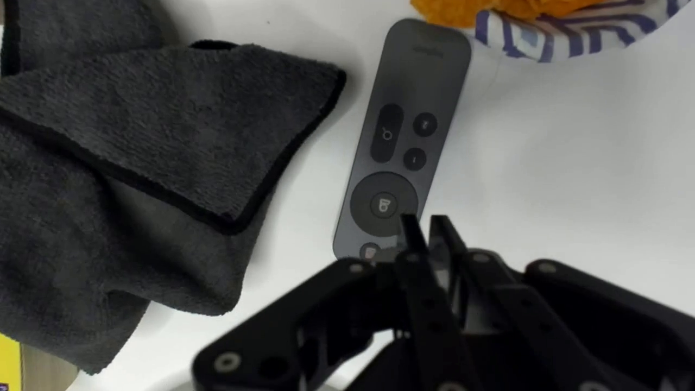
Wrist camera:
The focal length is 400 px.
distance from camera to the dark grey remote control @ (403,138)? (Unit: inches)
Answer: 8.8
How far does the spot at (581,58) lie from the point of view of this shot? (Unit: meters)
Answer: 0.215
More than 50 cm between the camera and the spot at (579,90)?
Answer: No
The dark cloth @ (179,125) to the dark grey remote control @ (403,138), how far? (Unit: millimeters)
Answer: 116
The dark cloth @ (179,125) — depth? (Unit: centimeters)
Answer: 18.4
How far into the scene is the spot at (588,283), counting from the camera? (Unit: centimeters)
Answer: 11.2
